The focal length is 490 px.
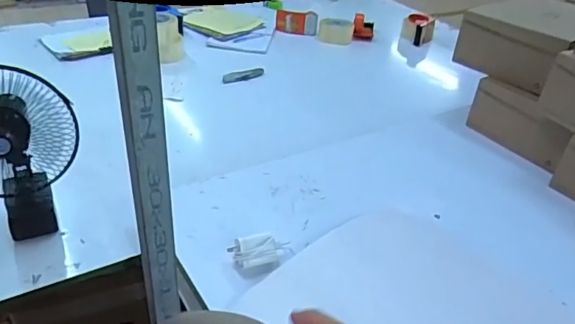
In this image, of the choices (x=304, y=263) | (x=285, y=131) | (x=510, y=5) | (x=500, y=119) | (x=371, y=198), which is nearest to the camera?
(x=304, y=263)

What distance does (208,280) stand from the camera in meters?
0.73

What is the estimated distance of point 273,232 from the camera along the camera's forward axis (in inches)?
33.03

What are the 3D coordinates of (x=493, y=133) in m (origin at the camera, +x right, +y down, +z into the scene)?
(0.482, -0.065, 1.149)

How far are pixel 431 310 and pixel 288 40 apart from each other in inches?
46.62

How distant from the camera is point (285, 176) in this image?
980mm

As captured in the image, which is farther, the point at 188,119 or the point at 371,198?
the point at 188,119

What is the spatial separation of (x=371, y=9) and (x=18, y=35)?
4.199 ft

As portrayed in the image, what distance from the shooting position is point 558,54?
99.6 cm

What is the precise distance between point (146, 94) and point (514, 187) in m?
0.87

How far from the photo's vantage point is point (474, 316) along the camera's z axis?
70.0 centimetres

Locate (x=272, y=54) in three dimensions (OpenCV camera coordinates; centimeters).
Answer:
(-4.9, -34.5, 157.9)

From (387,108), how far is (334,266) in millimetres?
635

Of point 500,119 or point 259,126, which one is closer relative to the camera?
point 500,119

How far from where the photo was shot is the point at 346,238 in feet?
2.74

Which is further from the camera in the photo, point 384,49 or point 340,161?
point 384,49

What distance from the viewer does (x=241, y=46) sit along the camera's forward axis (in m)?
1.60

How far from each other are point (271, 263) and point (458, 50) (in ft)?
2.56

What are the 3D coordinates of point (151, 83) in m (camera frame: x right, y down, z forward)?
(-0.111, -0.064, 0.398)

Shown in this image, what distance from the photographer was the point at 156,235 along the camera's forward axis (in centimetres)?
48.4

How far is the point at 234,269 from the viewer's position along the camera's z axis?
2.464ft

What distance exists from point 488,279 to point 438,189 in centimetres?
28.8

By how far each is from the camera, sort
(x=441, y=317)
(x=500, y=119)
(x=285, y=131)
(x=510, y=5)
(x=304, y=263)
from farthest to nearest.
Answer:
(x=510, y=5), (x=285, y=131), (x=500, y=119), (x=304, y=263), (x=441, y=317)
